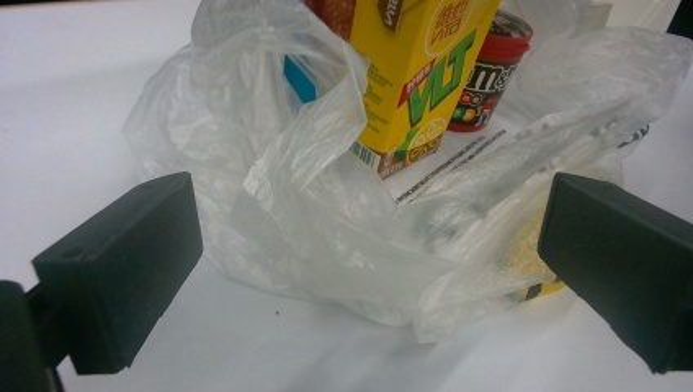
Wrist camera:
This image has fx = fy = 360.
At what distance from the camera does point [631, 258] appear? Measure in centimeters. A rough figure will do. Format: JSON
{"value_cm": 7}
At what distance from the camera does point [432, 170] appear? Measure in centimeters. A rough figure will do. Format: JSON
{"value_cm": 23}
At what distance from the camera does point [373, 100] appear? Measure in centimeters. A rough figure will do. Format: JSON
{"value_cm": 18}
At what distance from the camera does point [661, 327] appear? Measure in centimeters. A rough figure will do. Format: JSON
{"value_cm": 6}
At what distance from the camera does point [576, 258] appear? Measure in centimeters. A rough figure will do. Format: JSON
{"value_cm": 8}
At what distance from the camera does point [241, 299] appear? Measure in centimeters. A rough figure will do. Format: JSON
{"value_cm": 16}
